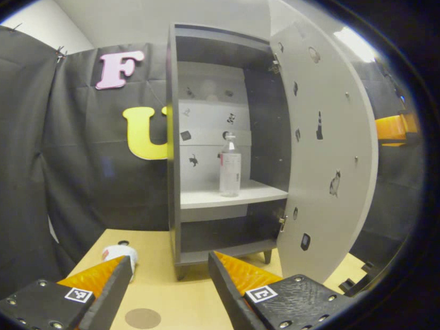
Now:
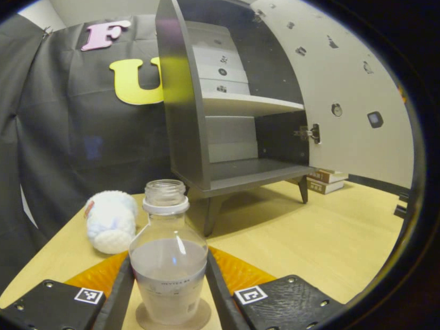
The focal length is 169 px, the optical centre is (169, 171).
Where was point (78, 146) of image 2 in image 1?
[96, 189]
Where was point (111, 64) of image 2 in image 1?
[124, 112]
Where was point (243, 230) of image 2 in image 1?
[206, 281]
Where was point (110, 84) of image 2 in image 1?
[123, 135]
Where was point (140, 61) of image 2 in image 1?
[152, 111]
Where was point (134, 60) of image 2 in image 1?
[145, 109]
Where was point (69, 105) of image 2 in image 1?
[88, 151]
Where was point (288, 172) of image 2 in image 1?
[256, 248]
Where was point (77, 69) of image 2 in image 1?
[93, 112]
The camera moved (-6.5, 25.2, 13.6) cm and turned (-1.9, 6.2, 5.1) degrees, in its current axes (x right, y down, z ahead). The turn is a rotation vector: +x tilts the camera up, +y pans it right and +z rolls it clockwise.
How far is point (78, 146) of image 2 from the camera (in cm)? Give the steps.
Same point in image 1: (96, 189)
Lens distortion: too large to triangulate
Depth ≈ 68.4 cm
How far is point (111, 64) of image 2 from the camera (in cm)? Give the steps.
Same point in image 1: (124, 112)
Lens distortion: too large to triangulate
Depth ≈ 65.6 cm
